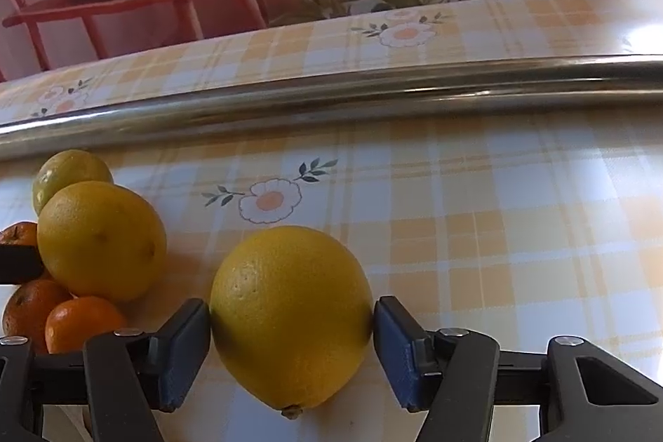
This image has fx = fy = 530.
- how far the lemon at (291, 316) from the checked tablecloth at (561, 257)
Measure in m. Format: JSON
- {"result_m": 0.124}
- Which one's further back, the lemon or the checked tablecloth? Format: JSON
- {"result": "checked tablecloth"}
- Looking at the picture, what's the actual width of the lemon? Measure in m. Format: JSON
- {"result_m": 0.049}
